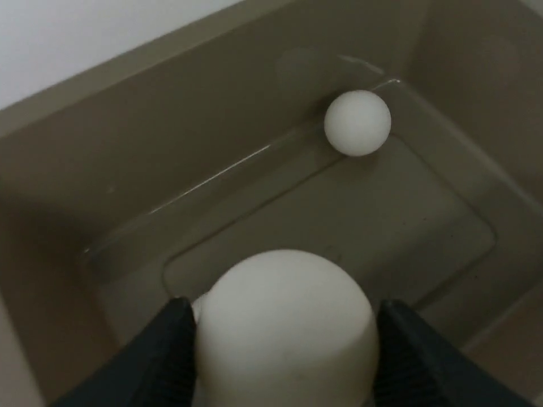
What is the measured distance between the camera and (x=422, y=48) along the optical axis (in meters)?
0.337

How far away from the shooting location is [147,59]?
0.781 ft

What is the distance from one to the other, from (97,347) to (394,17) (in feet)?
0.815

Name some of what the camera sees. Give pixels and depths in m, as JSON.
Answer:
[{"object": "held ball", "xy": [284, 328], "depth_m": 0.101}]

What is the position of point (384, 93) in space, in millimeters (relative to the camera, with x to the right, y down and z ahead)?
(80, -78, 361)

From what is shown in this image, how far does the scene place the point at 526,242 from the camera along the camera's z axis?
304mm

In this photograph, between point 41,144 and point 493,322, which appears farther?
point 493,322

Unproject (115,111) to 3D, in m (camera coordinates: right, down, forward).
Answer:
(-0.072, -0.043, 0.238)

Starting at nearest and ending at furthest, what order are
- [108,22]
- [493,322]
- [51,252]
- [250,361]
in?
[250,361], [108,22], [51,252], [493,322]

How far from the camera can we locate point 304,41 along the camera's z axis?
28.0cm

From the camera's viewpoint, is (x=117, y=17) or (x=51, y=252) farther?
(x=51, y=252)

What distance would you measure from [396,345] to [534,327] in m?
0.206

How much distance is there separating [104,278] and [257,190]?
104mm

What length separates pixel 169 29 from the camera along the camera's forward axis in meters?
0.247

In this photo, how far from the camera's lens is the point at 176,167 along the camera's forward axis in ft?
0.946

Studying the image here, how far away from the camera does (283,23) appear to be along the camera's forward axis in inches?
10.37

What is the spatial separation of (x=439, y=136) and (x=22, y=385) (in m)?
0.283

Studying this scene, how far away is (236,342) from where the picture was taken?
0.330ft
